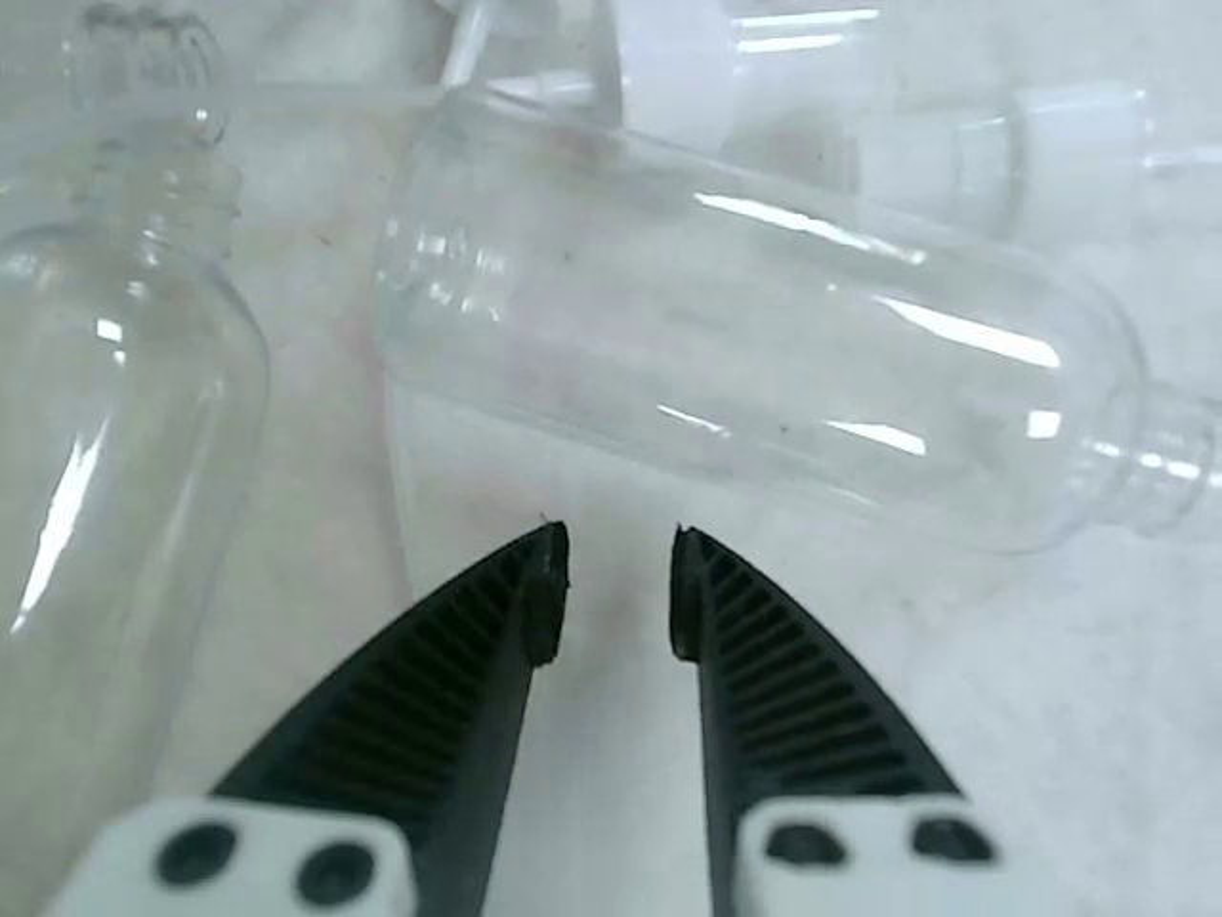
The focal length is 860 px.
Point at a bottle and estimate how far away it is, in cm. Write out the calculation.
Location: (646, 300)
Edge pixels: (766, 488), (852, 201)
Size in pixels = sqrt((852 - 766)^2 + (488 - 201)^2) = 300 px
Physical size ≈ 6.2 cm
Depth = focal length * physical size / size in pixels = 860 * 6.2 / 300 = 17.8 cm
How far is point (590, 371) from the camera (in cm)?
17.7
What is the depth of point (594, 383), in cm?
17.7
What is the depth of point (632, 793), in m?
0.172
